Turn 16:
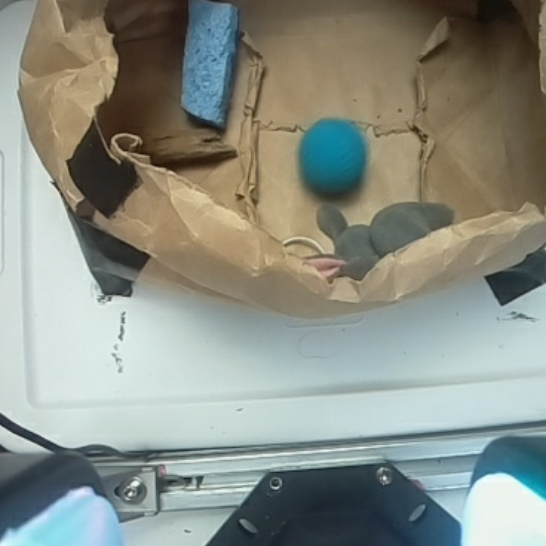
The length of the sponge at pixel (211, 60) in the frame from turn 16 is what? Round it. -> 7 cm
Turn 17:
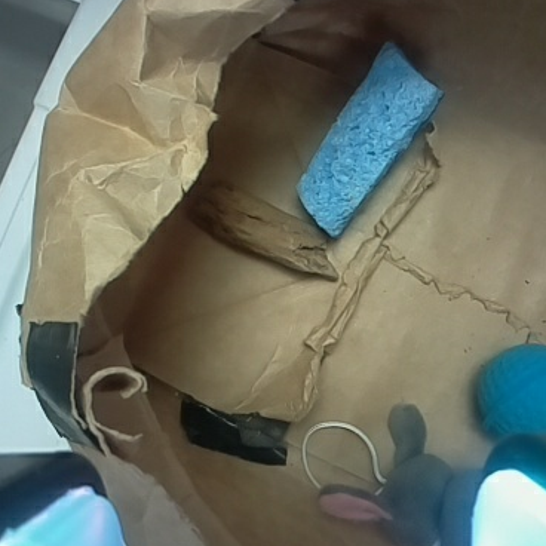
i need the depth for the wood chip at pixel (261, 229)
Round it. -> 20 cm
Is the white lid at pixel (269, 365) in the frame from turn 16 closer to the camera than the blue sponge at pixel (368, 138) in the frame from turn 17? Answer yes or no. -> no
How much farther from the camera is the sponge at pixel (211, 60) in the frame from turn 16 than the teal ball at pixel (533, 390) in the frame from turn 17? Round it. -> 9 cm
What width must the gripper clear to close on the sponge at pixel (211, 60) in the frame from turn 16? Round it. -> 3 cm
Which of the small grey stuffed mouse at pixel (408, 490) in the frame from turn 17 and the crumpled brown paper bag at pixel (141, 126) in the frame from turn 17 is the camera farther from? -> the small grey stuffed mouse
